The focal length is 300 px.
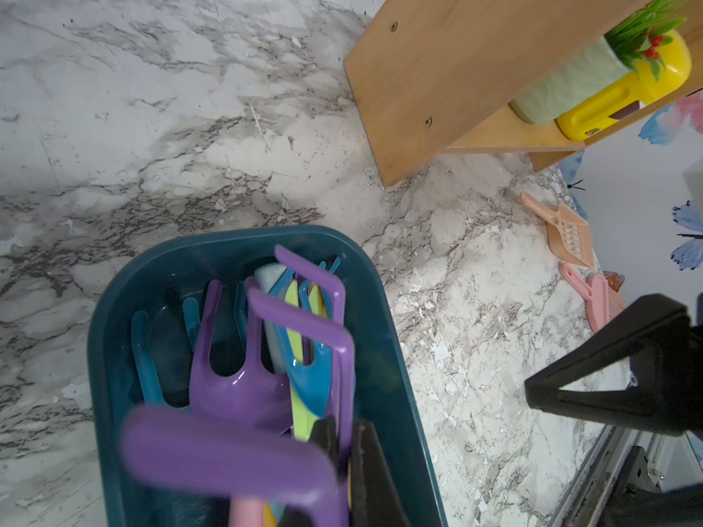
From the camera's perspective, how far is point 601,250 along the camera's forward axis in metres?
0.615

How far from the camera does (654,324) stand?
0.472ft

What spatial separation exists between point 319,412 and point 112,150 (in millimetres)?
218

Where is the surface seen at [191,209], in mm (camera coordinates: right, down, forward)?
(-122, -38, 220)

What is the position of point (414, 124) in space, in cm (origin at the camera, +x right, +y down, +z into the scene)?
(6.0, -12.6, 29.1)

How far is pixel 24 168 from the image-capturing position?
0.174 meters

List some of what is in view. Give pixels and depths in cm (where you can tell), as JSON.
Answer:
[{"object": "purple tines", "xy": [310, 269]}, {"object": "peach scoop", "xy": [570, 228], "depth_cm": 51.3}]

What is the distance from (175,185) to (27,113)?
9.0 centimetres

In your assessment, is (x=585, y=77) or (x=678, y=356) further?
(x=585, y=77)

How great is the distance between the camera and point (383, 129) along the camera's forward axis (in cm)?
31.8

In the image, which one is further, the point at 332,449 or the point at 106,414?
the point at 106,414

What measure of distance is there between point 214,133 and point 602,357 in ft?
0.960

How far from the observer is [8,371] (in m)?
0.149

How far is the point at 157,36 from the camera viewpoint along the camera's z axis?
0.788 feet

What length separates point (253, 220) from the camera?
0.244 meters

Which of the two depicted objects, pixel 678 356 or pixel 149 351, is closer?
pixel 678 356

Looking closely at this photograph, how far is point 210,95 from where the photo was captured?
251mm

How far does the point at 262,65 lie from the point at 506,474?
1.549 ft
